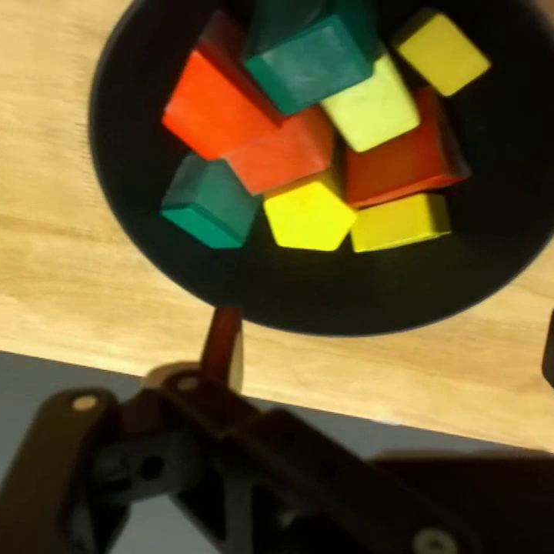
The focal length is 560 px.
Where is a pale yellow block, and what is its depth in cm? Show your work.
Location: (373, 111)
Edges: (339, 131), (405, 87)
Span in the image = sqrt((405 - 339)**2 + (131 - 87)**2) = 79 px
True span ~ 2.9 cm
Depth = focal length * true span / span in the image = 560 * 2.9 / 79 = 20.6 cm
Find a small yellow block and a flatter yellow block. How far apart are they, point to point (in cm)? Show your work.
Small yellow block: at (451, 58), depth ~ 20.3 cm
Flatter yellow block: at (402, 223), depth ~ 24.2 cm
Offset in the image plane ~ 5.6 cm
Depth offset = 24.2 - 20.3 = 3.9 cm
Straight-line distance = sqrt(offset in the image plane**2 + depth offset**2) = sqrt(5.6**2 + 3.9**2) = 6.8 cm
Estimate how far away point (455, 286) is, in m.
0.25
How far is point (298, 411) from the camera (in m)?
0.45
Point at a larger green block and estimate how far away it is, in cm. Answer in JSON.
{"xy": [312, 65], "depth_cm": 18.8}
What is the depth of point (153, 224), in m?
0.24
